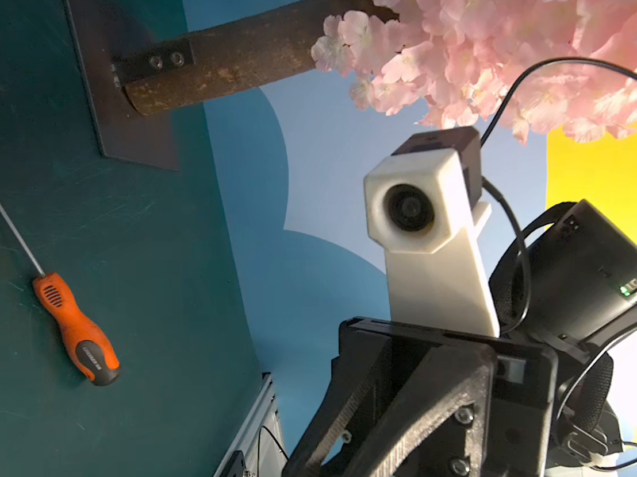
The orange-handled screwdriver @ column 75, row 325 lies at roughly 25.1 cm from the camera.
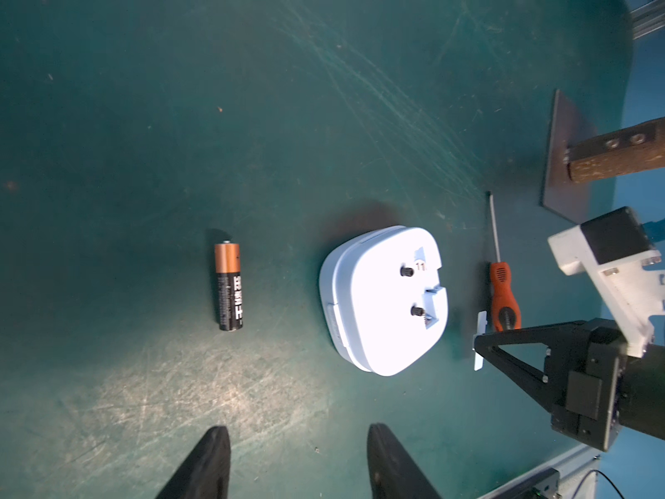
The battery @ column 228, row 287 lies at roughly 15.6 cm from the camera.
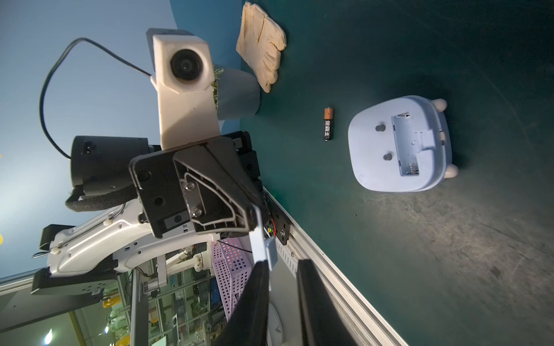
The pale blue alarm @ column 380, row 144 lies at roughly 20.7 cm from the camera.
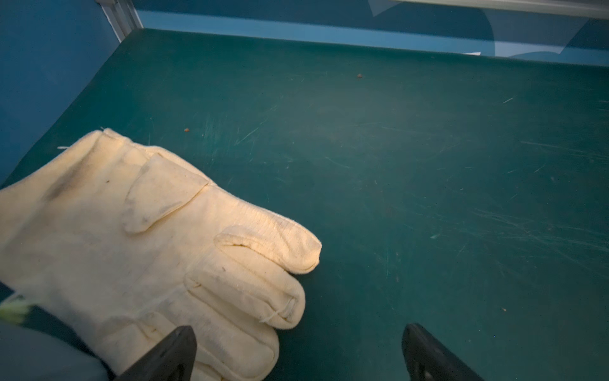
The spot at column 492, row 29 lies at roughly 35.4 cm from the camera.
